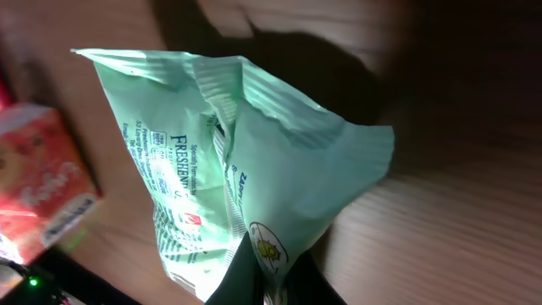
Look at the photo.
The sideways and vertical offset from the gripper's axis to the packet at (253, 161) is 3 mm to the left and 41 mm up.
